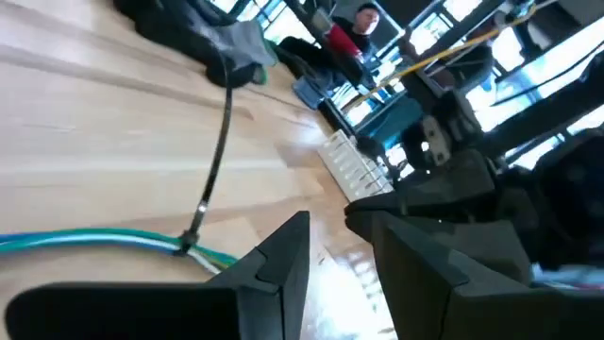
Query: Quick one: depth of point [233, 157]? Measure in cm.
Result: 27.3 cm.
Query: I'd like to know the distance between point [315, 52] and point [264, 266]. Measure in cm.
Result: 251.9 cm.
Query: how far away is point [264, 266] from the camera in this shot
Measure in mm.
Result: 65 mm.
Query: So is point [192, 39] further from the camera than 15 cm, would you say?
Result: Yes.
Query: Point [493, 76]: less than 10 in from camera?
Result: No.
